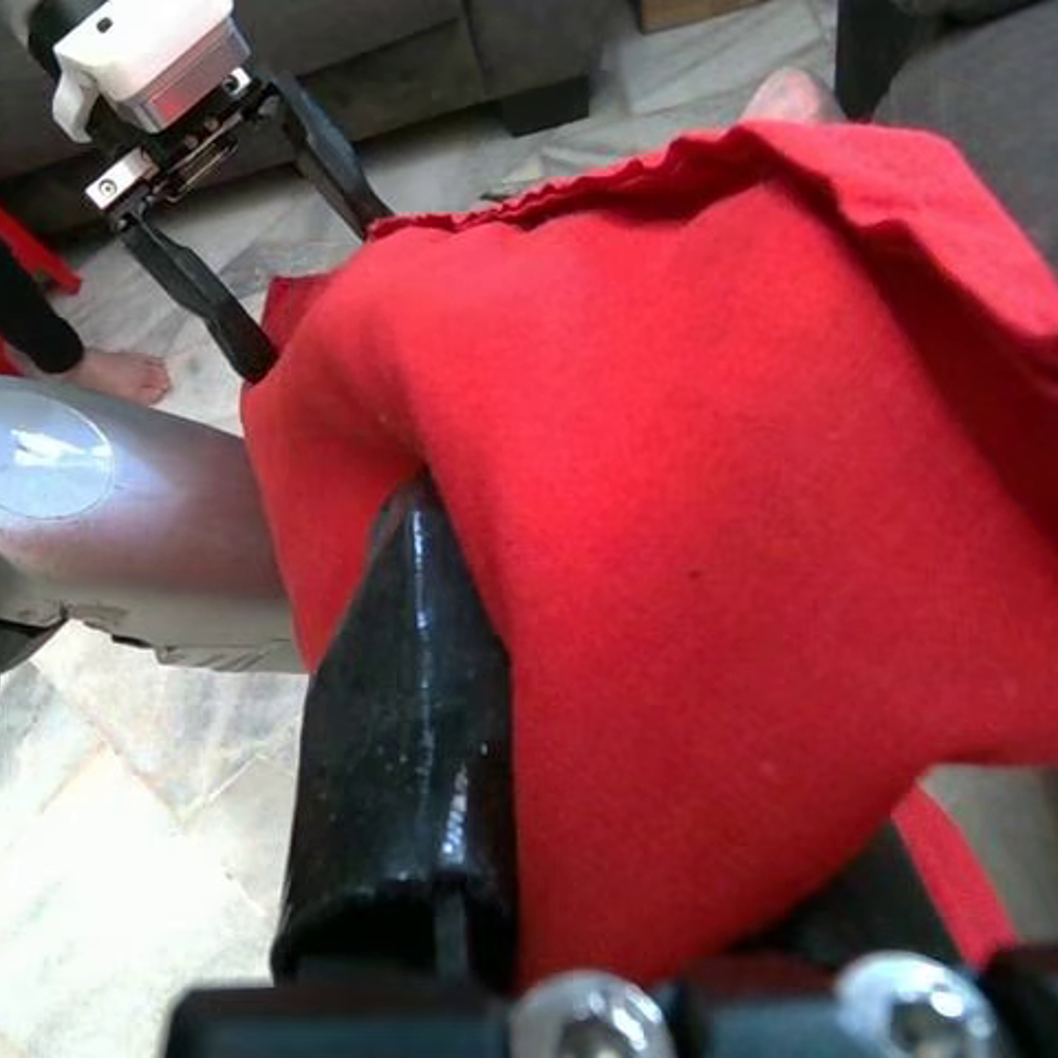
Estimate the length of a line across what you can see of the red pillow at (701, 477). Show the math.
Real size ≈ 5.9 cm
Edges: (558, 183), (874, 830)
Size in pixels = √((874 - 558)² + (830 - 183)²) = 720 px
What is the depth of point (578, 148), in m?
1.05
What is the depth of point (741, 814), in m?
0.07
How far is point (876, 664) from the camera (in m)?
0.07
